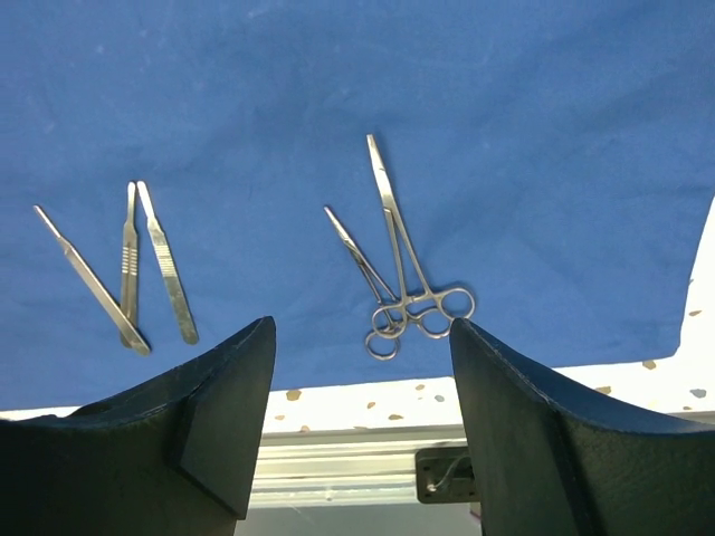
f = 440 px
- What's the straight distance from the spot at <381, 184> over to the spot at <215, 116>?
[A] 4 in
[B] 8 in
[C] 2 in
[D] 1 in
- A
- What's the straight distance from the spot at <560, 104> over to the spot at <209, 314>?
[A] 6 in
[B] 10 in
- B
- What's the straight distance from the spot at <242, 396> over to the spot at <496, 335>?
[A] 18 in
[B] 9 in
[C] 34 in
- B
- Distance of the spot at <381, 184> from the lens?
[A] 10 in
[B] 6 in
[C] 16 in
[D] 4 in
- A
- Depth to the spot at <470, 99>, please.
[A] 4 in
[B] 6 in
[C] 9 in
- C
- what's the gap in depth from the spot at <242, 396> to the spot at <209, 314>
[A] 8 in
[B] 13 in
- A
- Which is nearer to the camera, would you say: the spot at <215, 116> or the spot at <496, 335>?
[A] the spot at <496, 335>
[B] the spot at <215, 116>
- B
